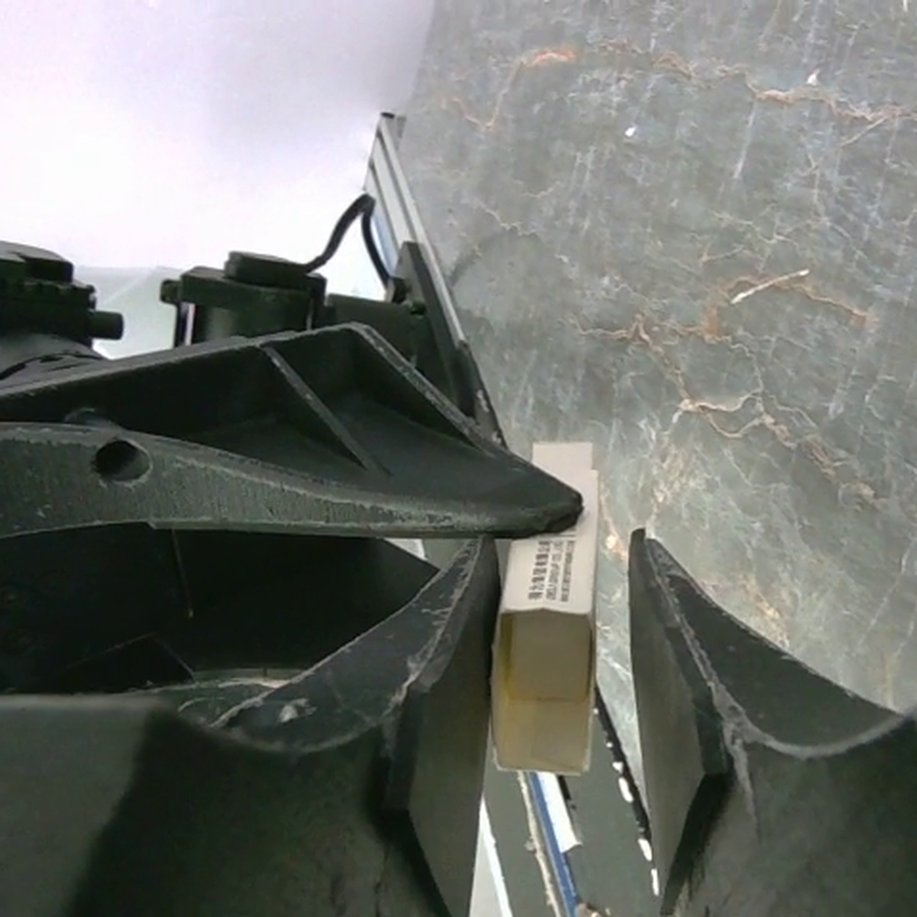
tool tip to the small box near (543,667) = 28 mm.
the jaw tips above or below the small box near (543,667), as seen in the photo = Above.
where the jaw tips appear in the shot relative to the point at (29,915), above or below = Above.
